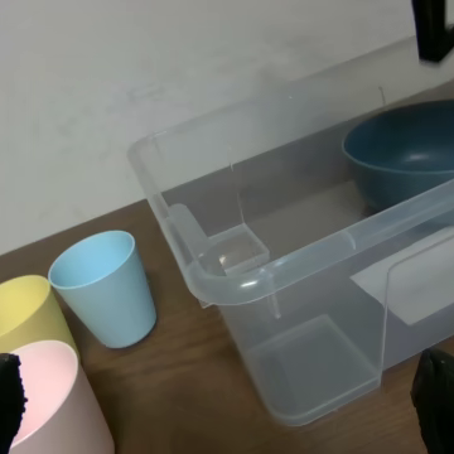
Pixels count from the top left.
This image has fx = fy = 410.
| the pink cup at (62, 428) up/down from approach axis (gripper frame) | Down: 11.9 centimeters. |
| the yellow cup at (6, 313) distance along gripper axis | 20.8 centimeters. |
| remaining gripper advance to the pink cup at (62, 428) | 7.7 centimeters. |
| sideways offset of the pink cup at (62, 428) from fingertips | Left: 7.8 centimeters. |
| sideways offset of the yellow cup at (6, 313) from fingertips | Left: 17.2 centimeters. |
